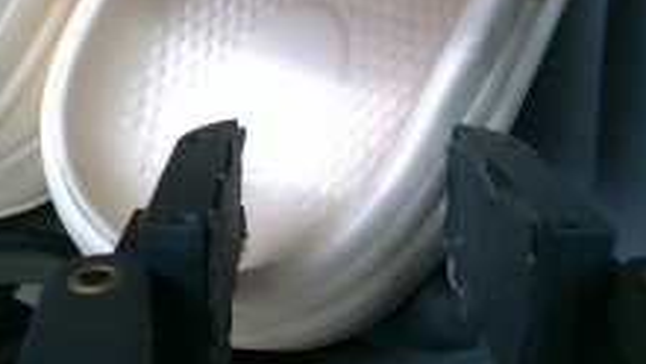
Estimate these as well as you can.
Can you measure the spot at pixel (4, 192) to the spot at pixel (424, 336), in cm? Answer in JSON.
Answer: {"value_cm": 10.3}
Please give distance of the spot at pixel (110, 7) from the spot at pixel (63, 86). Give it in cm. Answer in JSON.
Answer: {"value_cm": 2.0}
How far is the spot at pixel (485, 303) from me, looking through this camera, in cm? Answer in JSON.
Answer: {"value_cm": 8.4}
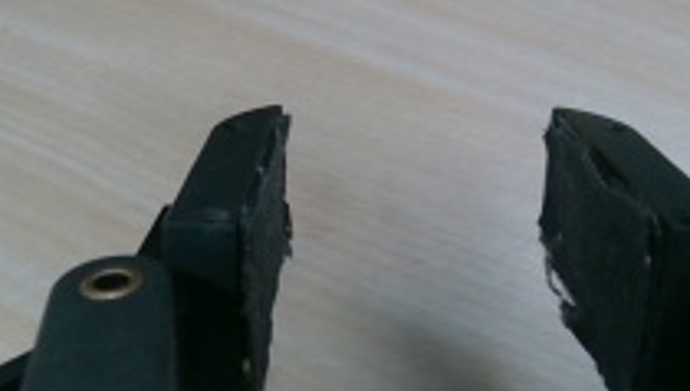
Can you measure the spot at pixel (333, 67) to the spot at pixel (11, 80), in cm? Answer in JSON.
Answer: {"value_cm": 7.6}
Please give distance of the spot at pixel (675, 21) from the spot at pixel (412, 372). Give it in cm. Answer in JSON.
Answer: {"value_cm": 10.4}
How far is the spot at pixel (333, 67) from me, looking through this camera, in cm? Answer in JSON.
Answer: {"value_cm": 16.4}
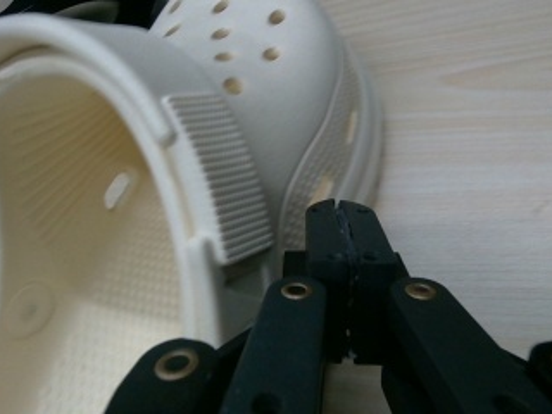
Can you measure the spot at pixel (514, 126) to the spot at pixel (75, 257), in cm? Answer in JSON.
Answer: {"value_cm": 18.8}
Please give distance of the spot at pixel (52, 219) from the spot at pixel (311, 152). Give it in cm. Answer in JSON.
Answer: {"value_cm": 10.5}
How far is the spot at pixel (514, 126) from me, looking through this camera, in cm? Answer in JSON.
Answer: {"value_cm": 14.9}
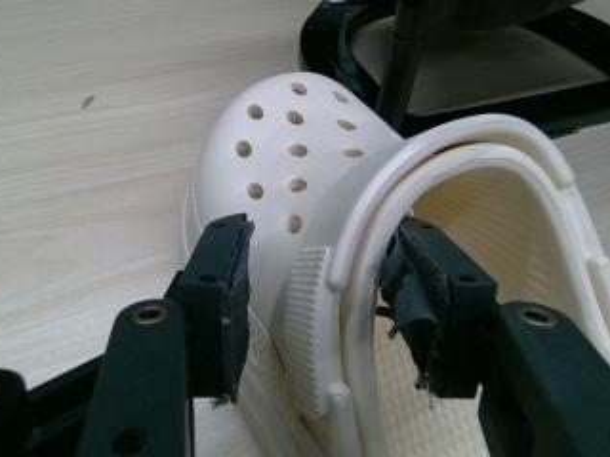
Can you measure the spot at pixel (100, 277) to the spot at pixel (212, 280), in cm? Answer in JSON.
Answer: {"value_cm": 14.2}
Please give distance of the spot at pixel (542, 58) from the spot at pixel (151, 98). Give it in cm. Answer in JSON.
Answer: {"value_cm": 31.6}
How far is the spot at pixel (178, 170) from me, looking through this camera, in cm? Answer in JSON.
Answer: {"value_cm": 24.4}
